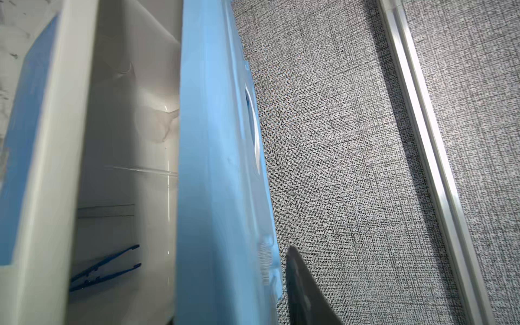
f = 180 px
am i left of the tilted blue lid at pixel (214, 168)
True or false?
False
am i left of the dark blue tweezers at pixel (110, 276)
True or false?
False
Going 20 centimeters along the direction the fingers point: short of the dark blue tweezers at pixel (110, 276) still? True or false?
False
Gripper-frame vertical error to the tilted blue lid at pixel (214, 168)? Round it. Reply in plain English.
Aligning the fingers with the tilted blue lid at pixel (214, 168), as seen in the wrist camera, takes a vertical move of 6 centimeters up.
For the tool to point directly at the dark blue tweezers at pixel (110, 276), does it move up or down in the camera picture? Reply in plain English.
As shown by the wrist cam, the gripper reaches the dark blue tweezers at pixel (110, 276) in aim by moving down.
